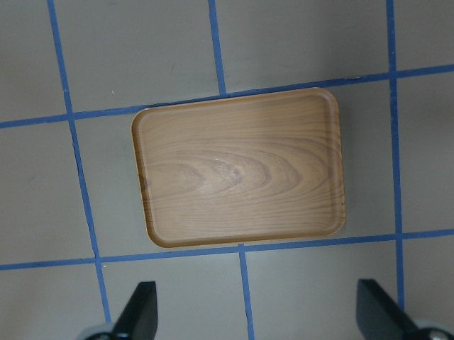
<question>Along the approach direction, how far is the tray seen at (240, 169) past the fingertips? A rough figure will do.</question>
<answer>343 mm</answer>
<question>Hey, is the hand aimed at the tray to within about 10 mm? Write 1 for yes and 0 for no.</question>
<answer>0</answer>
